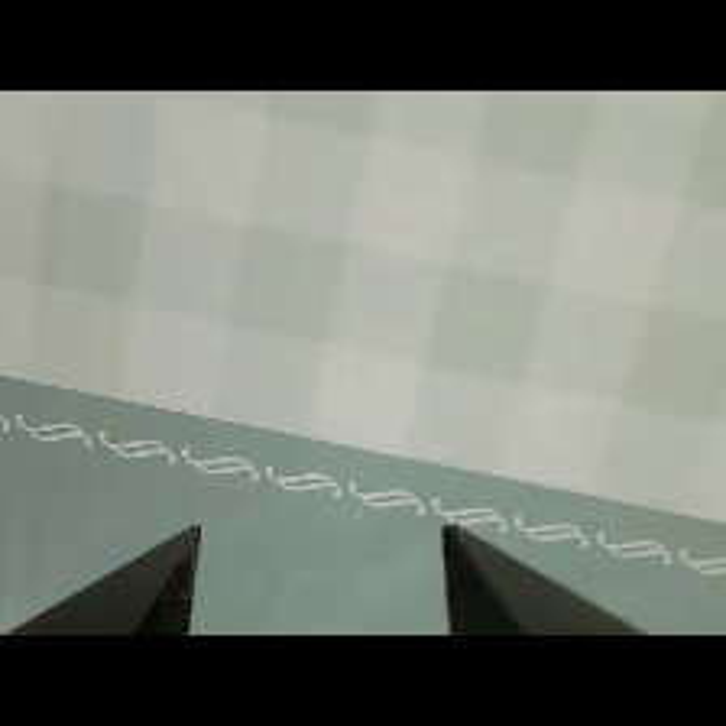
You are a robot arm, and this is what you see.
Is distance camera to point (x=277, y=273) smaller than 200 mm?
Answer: No.
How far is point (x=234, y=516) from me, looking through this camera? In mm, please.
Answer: 325
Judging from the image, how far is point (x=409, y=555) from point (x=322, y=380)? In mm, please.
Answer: 88
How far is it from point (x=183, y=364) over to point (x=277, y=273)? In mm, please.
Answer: 55
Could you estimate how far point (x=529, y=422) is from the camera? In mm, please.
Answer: 313
